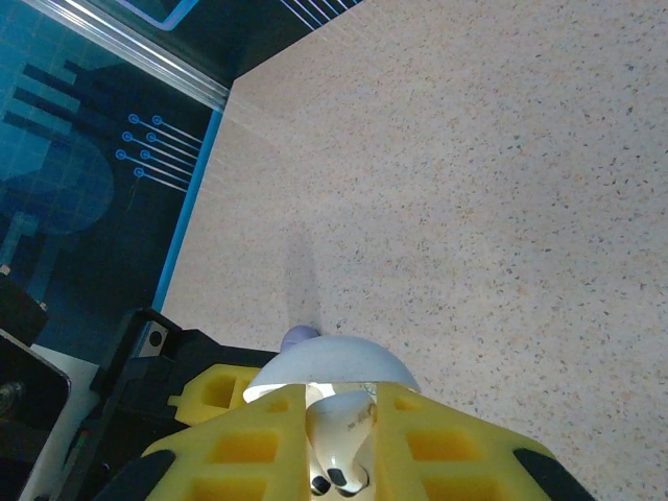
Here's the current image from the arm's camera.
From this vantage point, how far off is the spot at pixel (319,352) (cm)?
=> Maybe 10.4 cm.
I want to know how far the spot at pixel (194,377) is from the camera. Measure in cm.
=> About 13.2 cm from the camera.
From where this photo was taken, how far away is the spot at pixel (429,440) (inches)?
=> It's roughly 2.8 in from the lens.
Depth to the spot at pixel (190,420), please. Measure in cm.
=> Approximately 12.4 cm.
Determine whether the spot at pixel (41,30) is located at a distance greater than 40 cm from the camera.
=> Yes.
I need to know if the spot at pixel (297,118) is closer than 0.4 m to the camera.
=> No.
